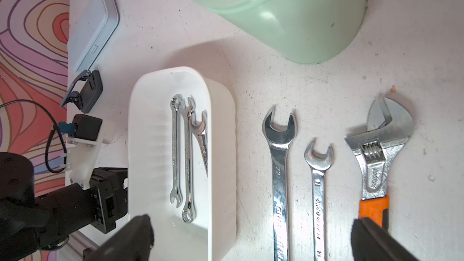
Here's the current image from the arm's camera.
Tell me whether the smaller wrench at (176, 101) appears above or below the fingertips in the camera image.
above
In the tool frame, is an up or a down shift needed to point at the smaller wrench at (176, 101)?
down
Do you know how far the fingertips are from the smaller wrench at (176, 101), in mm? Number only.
297
